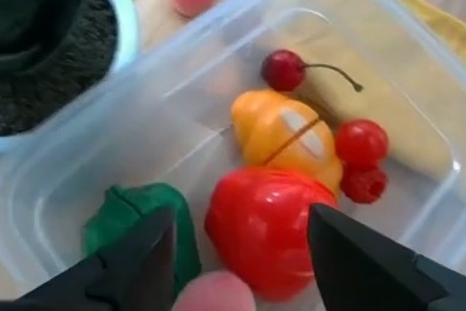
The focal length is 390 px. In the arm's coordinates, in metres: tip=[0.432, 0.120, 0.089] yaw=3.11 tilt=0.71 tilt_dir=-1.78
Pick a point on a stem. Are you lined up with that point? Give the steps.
Stem: at (309, 65)
Spot straight below the gripper: (213, 252)
Error right in the image ≈ 0.051 m
Error up in the image ≈ 0.097 m
Image right, in the arm's axes = (cos(yaw), sin(yaw)) = (cos(3.11), sin(3.11)) = (-1.000, 0.032)
Image up, in the arm's axes = (-sin(yaw), cos(yaw)) = (-0.032, -1.000)
Move = error right × image right + error up × image up = 0.051 × (-1.000, 0.032) + 0.097 × (-0.032, -1.000) = (-0.054, -0.095) m
Goal = tip + move = (0.432, 0.120) + (-0.054, -0.095) = (0.378, 0.025) m
Distance to move = √((-0.054)² + (-0.095)²) = 0.109 m
Lined up (within 0.02 m)? 0.109 ≥ 0.02, so no
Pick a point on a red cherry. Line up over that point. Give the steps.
Red cherry: at (360, 138)
Spot straight below the gripper: (213, 252)
Error right in the image ≈ 0.072 m
Error up in the image ≈ 0.055 m
Image right, in the arm's axes = (cos(yaw), sin(yaw)) = (cos(3.11), sin(3.11)) = (-1.000, 0.032)
Image up, in the arm's axes = (-sin(yaw), cos(yaw)) = (-0.032, -1.000)
Move = error right × image right + error up × image up = 0.072 × (-1.000, 0.032) + 0.055 × (-0.032, -1.000) = (-0.074, -0.053) m
Goal = tip + move = (0.432, 0.120) + (-0.074, -0.053) = (0.358, 0.067) m
Distance to move = √((-0.074)² + (-0.053)²) = 0.091 m
Already lined up (within 0.02 m)? 0.091 ≥ 0.02, so no
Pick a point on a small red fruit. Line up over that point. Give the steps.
Small red fruit: at (364, 180)
Spot straight below the gripper: (213, 252)
Error right in the image ≈ 0.078 m
Error up in the image ≈ 0.036 m
Image right, in the arm's axes = (cos(yaw), sin(yaw)) = (cos(3.11), sin(3.11)) = (-1.000, 0.032)
Image up, in the arm's axes = (-sin(yaw), cos(yaw)) = (-0.032, -1.000)
Move = error right × image right + error up × image up = 0.078 × (-1.000, 0.032) + 0.036 × (-0.032, -1.000) = (-0.079, -0.034) m
Goal = tip + move = (0.432, 0.120) + (-0.079, -0.034) = (0.353, 0.086) m
Distance to move = √((-0.079)² + (-0.034)²) = 0.086 m
Already lined up (within 0.02 m)? 0.086 ≥ 0.02, so no
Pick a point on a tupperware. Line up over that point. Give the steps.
Tupperware: at (142, 133)
Spot straight below the gripper: (213, 252)
Error right in the image ≈ -0.036 m
Error up in the image ≈ 0.066 m
Image right, in the arm's axes = (cos(yaw), sin(yaw)) = (cos(3.11), sin(3.11)) = (-1.000, 0.032)
Image up, in the arm's axes = (-sin(yaw), cos(yaw)) = (-0.032, -1.000)
Move = error right × image right + error up × image up = -0.036 × (-1.000, 0.032) + 0.066 × (-0.032, -1.000) = (0.034, -0.067) m
Goal = tip + move = (0.432, 0.120) + (0.034, -0.067) = (0.466, 0.053) m
Distance to move = √(0.034² + (-0.067)²) = 0.075 m
Already lined up (within 0.02 m)? 0.075 ≥ 0.02, so no
